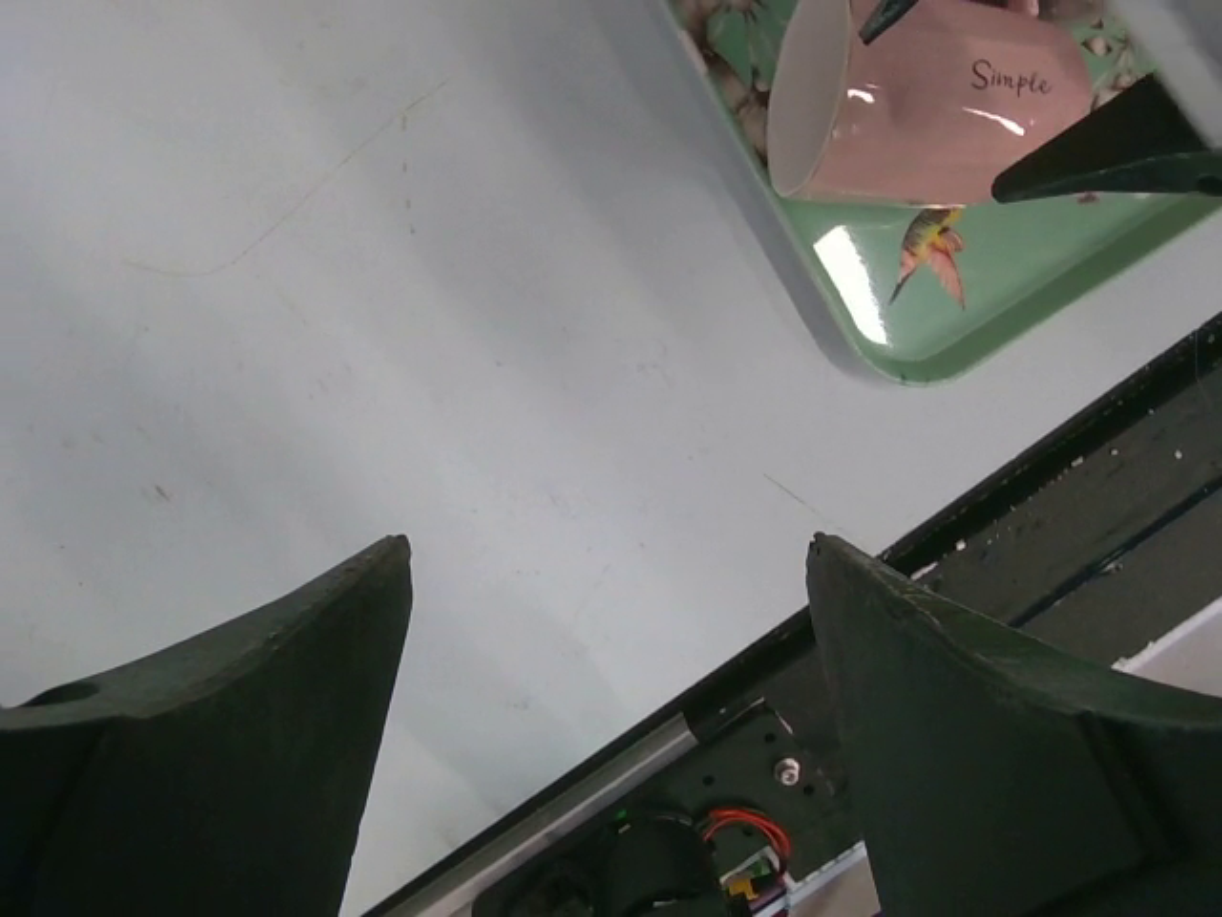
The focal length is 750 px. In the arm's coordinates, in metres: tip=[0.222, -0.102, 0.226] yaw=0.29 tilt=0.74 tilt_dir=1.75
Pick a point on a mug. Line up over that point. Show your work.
Mug: at (913, 119)
Spot straight below the gripper: (572, 433)
Offset right in the picture ~ 0.125 m
Offset up in the picture ~ 0.123 m
Picture right, in the arm's axes = (cos(yaw), sin(yaw)) = (cos(0.29), sin(0.29)) = (0.958, 0.286)
Picture up, in the arm's axes = (-sin(yaw), cos(yaw)) = (-0.286, 0.958)
Move = offset right * picture right + offset up * picture up = 0.125 * (0.958, 0.286) + 0.123 * (-0.286, 0.958) = (0.085, 0.154) m
New position = tip + move = (0.222, -0.102) + (0.085, 0.154) = (0.307, 0.052) m
Distance to move = sqrt(0.085**2 + 0.154**2) = 0.176 m
Lined up already (within 0.02 m)? 0.176 >= 0.02, so no
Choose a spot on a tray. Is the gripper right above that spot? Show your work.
Tray: at (1024, 258)
Spot straight below the gripper: (572, 433)
Offset right in the picture ~ 0.227 m
Offset up in the picture ~ 0.083 m
Picture right, in the arm's axes = (cos(yaw), sin(yaw)) = (cos(0.29), sin(0.29)) = (0.958, 0.286)
Picture up, in the arm's axes = (-sin(yaw), cos(yaw)) = (-0.286, 0.958)
Move = offset right * picture right + offset up * picture up = 0.227 * (0.958, 0.286) + 0.083 * (-0.286, 0.958) = (0.194, 0.144) m
New position = tip + move = (0.222, -0.102) + (0.194, 0.144) = (0.416, 0.042) m
Distance to move = sqrt(0.194**2 + 0.144**2) = 0.242 m
Lined up (within 0.02 m)? 0.242 >= 0.02, so no
